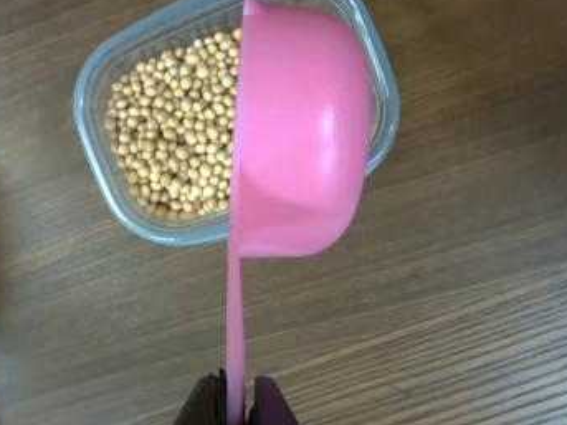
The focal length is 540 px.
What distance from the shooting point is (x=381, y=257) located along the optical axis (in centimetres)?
34.9

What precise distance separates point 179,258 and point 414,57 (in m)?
0.20

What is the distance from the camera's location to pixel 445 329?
35.2cm

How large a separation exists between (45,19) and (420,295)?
0.992ft

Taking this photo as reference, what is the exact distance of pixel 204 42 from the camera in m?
0.29

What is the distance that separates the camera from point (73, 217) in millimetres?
345

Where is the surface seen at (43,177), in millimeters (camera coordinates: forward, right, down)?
(343, -160, -23)

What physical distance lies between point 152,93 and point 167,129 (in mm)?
23

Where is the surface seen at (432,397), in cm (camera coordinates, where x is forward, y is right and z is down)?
(35.4, 9.5, 11.9)

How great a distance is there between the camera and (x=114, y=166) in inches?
10.96

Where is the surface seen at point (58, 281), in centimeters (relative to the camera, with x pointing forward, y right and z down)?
(34.7, -15.1, 4.7)

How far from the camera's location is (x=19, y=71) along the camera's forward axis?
0.34m

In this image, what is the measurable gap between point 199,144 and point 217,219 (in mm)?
41

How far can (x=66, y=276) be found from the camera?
1.138 ft

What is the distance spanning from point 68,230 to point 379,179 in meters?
0.20

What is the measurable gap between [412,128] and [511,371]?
16.7cm

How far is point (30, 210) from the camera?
1.129 ft

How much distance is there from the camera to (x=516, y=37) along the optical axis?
0.34 metres
